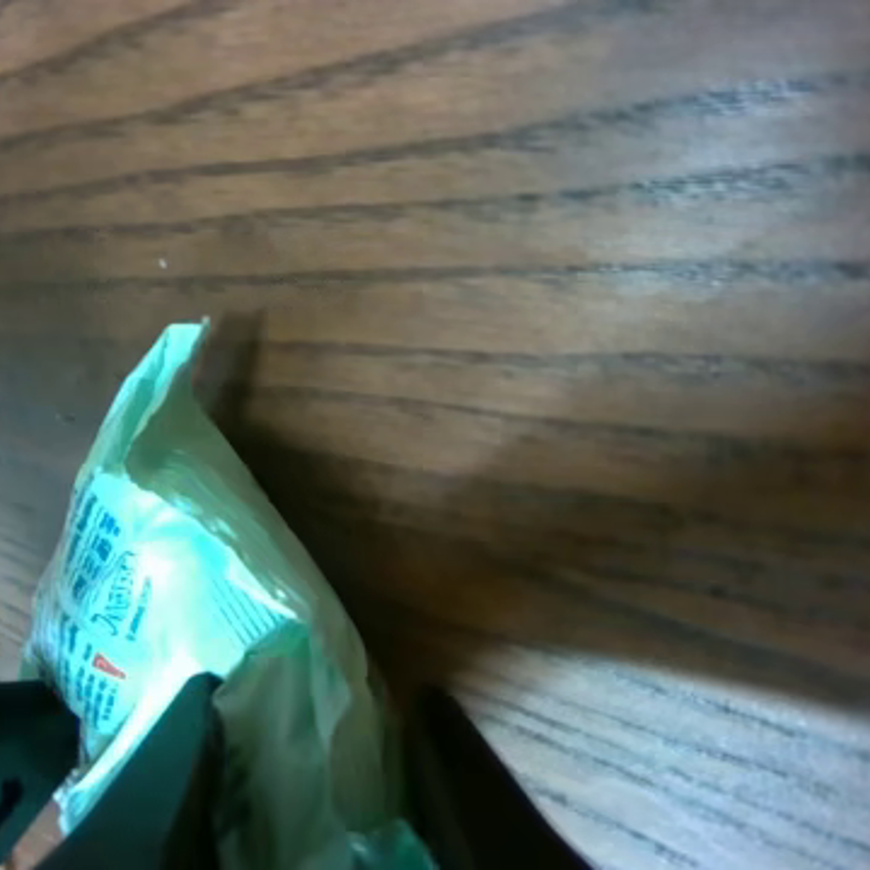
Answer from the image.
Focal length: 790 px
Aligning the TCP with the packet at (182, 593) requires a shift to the left.
